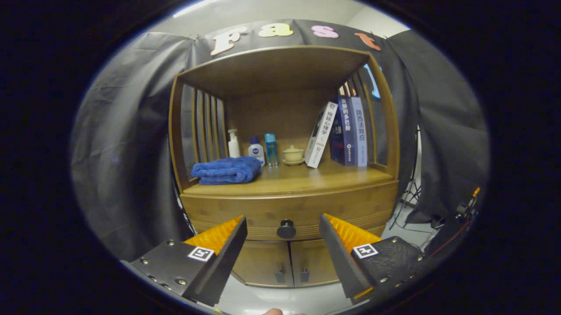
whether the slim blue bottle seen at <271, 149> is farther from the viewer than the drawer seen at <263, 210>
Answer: Yep
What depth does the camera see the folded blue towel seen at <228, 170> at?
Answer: 34.2 cm
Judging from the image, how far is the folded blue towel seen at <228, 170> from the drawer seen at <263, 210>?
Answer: 14.5 cm
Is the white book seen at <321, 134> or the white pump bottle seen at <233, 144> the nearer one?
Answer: The white book
